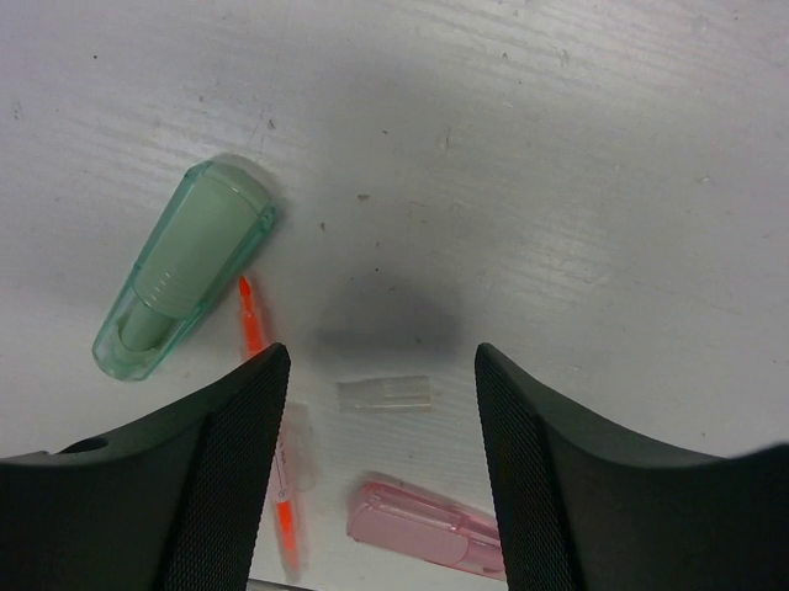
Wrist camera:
**Question:** The thin orange pen near (284, 501) sideways from the fingers: how far?
**Answer:** Roughly 0.039 metres left for the thin orange pen near (284, 501).

**Question:** The stubby translucent green marker near (220, 212) sideways from the fingers: how far?
**Answer:** Roughly 0.043 metres left for the stubby translucent green marker near (220, 212).

**Question:** The stubby translucent pink marker near (401, 517) sideways from the fingers: how far?
**Answer:** Roughly 0.008 metres right for the stubby translucent pink marker near (401, 517).

**Question:** Along the tool's pointing axis, how far past the tip is the stubby translucent green marker near (220, 212)?
**Answer:** The stubby translucent green marker near (220, 212) is 0.028 metres ahead.

**Question:** In this picture, how far from the camera is the stubby translucent pink marker near (401, 517)?
**Answer:** The camera is 0.190 metres from the stubby translucent pink marker near (401, 517).

